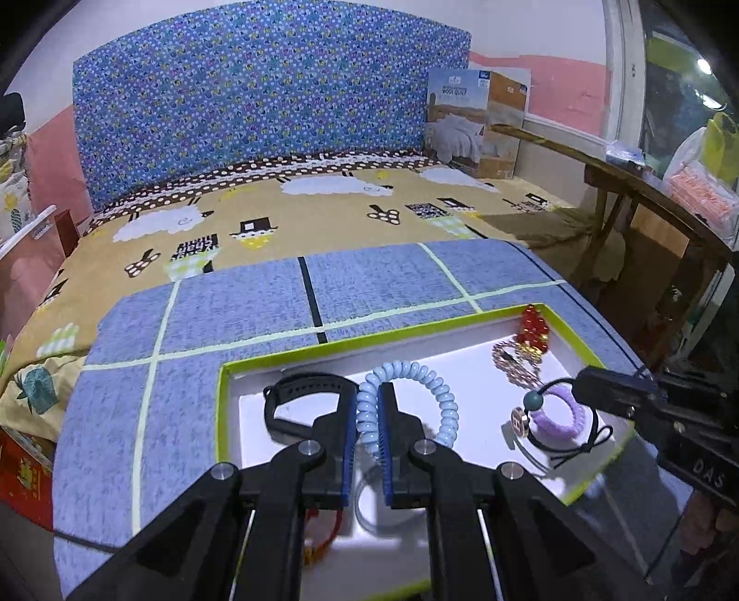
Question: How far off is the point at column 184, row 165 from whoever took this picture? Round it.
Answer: 90 centimetres

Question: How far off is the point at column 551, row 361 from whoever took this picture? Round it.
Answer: 22 centimetres

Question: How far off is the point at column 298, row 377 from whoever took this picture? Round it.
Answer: 18 centimetres

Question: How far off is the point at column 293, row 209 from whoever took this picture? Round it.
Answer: 65 centimetres

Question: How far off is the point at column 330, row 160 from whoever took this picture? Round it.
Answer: 109 centimetres

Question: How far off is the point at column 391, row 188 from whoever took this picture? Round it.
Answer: 82 centimetres

